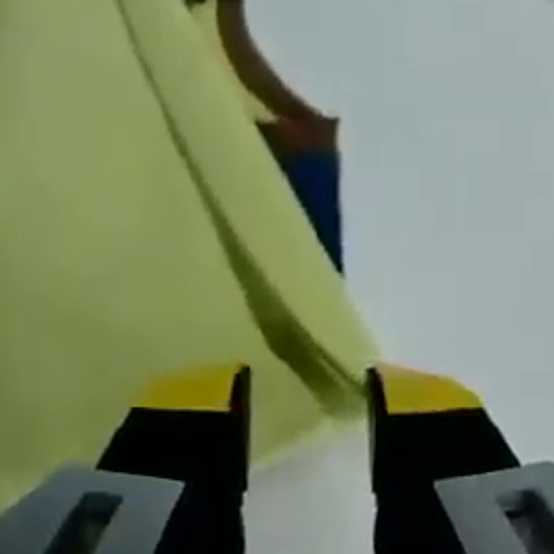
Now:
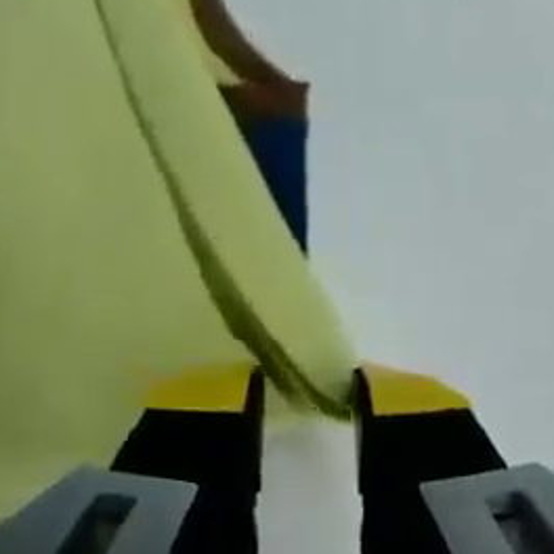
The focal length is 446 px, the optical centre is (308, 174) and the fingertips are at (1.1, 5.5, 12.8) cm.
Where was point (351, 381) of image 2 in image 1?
[366, 380]
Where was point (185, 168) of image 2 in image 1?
[224, 192]
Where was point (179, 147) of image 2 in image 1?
[217, 174]
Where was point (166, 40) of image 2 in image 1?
[199, 73]
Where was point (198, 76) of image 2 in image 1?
[232, 108]
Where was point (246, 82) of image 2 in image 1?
[280, 118]
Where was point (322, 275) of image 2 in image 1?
[355, 294]
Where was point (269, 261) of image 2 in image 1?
[308, 281]
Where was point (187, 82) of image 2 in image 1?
[222, 113]
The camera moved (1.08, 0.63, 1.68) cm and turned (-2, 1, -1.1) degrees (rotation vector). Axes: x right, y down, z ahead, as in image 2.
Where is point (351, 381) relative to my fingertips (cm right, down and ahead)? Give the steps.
In image 1: (366, 380)
Lens distortion: too large to triangulate
Depth by eye ≈ 12.2 cm
Right of the camera ≈ 1.3 cm
Down from the camera ≈ 6.1 cm
From the fingertips = (right, down, depth) - fingertips = (1.3, 6.1, 12.2) - (1.1, 5.5, 12.8) = (0.2, 0.6, -0.6) cm
Would closing now pinch that exact spot? yes
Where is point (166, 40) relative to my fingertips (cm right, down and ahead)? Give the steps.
In image 1: (199, 73)
Lens distortion: too large to triangulate
Depth by eye ≈ 18.8 cm
Right of the camera ≈ -6.4 cm
Down from the camera ≈ -6.0 cm
From the fingertips = (right, down, depth) - fingertips = (-6.4, -6.0, 18.8) - (1.1, 5.5, 12.8) = (-7.5, -11.5, 6.0) cm
Would closing now pinch that exact spot? no
